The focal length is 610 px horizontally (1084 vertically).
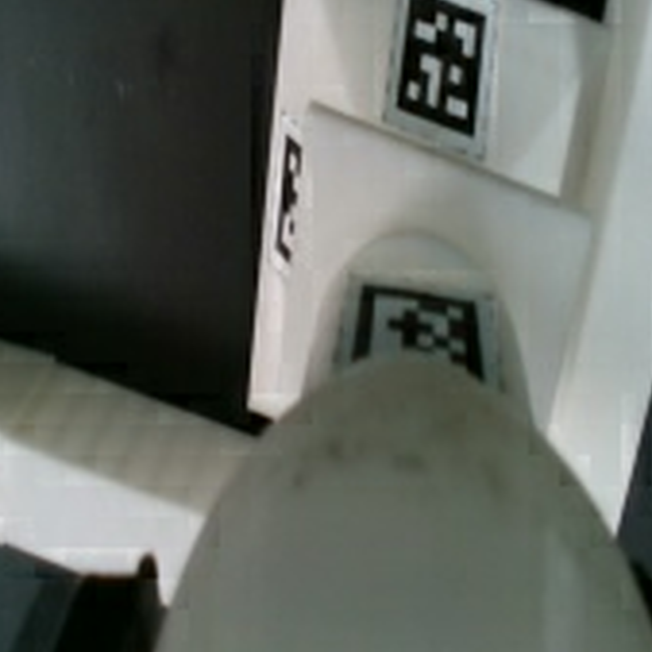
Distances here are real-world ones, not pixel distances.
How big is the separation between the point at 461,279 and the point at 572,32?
0.067 metres

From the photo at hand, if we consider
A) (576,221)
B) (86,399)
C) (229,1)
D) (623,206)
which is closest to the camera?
(576,221)

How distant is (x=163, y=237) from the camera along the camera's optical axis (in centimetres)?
19.4

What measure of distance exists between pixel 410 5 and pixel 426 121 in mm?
17

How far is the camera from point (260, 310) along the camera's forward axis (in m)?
0.187

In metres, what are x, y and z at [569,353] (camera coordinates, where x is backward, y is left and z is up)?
(-0.158, -0.064, -0.004)

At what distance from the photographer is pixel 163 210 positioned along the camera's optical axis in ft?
0.630

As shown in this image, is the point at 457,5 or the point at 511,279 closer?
the point at 511,279

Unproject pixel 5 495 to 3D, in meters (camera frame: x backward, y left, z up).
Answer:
(-0.185, 0.094, -0.028)

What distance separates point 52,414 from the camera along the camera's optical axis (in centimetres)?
19.2

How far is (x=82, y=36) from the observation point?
0.183 m

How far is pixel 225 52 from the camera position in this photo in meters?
0.179

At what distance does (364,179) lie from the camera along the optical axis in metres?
0.117

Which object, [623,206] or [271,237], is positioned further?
[271,237]

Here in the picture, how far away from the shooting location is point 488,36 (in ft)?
0.502

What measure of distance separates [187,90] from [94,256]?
0.045 metres

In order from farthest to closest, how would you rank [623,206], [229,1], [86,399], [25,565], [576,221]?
[25,565] > [86,399] > [229,1] > [623,206] > [576,221]

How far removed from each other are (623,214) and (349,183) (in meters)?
0.073

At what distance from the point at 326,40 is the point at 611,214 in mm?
76

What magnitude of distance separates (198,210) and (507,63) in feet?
0.313

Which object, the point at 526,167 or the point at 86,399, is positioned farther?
the point at 86,399

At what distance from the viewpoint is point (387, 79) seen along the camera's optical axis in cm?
15.3

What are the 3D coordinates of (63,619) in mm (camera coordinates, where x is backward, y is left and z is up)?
(-89, 37, -23)
